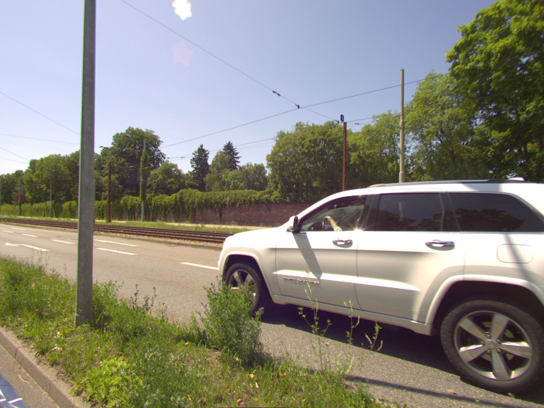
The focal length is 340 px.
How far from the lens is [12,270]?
7.30 meters

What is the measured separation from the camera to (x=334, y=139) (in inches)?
957

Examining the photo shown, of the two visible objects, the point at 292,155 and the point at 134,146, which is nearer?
the point at 292,155

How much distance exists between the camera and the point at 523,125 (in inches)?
768

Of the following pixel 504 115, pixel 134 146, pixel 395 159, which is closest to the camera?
pixel 504 115

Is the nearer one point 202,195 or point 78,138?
point 78,138

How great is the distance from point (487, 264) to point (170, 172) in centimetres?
4776

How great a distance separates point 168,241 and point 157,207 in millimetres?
23610

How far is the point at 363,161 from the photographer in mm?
24008

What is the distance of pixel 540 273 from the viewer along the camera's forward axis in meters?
2.68

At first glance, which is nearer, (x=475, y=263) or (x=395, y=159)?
(x=475, y=263)

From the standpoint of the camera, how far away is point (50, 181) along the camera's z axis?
6671 cm

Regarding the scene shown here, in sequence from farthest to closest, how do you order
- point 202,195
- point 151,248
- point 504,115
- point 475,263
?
point 202,195, point 504,115, point 151,248, point 475,263

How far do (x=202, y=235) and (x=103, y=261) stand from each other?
1144cm

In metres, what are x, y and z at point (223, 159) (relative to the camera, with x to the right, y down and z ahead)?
(-10.13, -8.93, 69.61)

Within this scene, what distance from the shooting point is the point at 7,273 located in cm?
702

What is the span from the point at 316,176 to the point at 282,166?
3.02 meters

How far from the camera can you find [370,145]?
23.6 metres

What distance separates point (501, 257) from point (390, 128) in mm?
19416

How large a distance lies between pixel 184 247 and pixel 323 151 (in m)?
12.9

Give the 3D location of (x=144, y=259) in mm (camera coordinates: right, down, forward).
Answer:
(-4311, 1805, 11264)

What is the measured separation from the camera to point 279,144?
1148 inches

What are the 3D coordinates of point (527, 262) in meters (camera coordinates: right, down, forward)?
(1.99, 0.44, 2.74)
